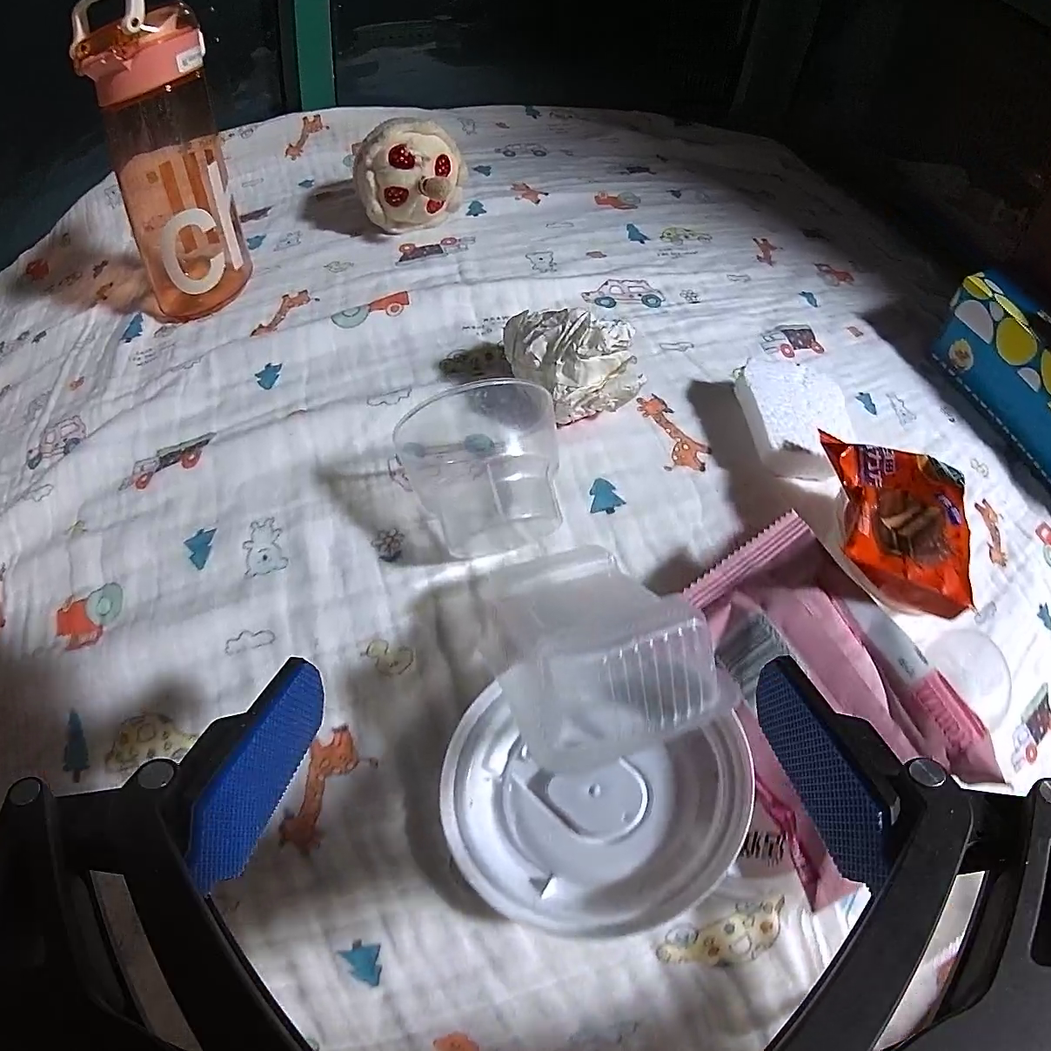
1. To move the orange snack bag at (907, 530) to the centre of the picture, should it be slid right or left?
left
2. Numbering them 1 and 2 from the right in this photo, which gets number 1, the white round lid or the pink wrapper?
the pink wrapper
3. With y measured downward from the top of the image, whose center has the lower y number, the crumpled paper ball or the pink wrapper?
the crumpled paper ball
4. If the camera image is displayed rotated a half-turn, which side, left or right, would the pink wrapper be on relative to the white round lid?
left
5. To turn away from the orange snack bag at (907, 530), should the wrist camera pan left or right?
left
